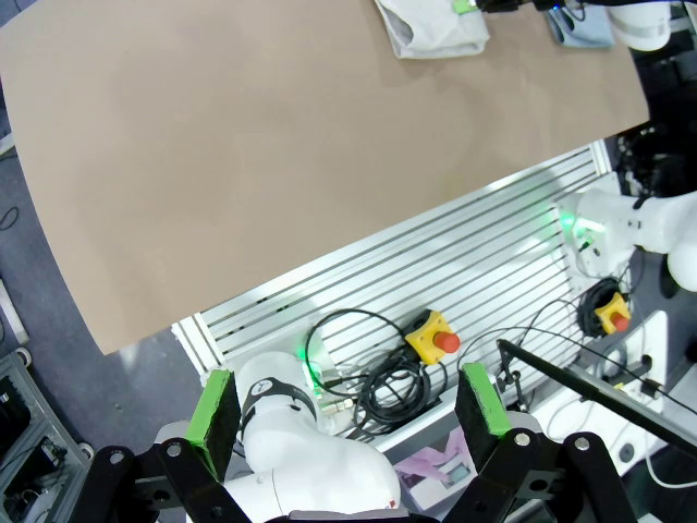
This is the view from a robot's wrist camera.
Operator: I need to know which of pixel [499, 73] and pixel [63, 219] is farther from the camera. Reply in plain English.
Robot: Pixel [499, 73] is farther.
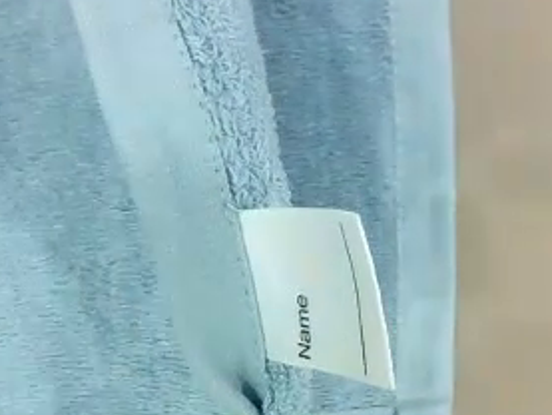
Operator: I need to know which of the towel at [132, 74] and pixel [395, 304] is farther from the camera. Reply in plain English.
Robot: Pixel [395, 304] is farther.
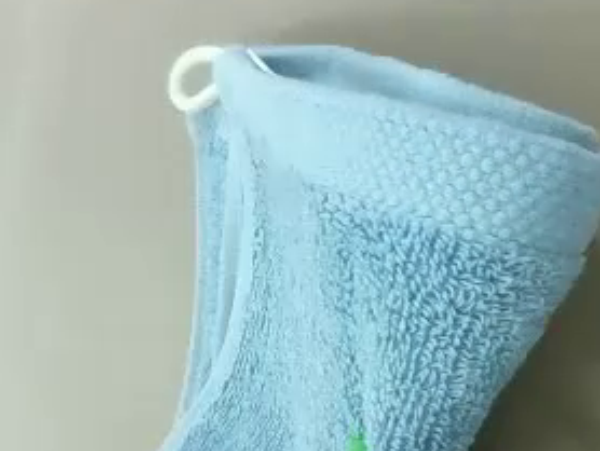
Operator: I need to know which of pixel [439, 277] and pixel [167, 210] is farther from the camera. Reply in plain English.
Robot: Pixel [167, 210] is farther.
